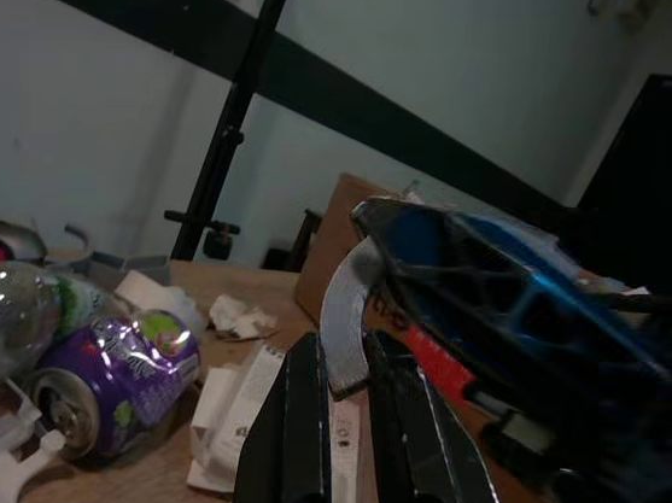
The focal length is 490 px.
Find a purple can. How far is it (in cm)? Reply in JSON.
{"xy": [118, 384], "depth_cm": 25.4}
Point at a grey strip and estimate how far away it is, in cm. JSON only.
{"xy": [346, 319], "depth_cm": 10.4}
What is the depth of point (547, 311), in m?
0.097
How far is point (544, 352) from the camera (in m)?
0.098
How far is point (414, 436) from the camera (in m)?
0.074
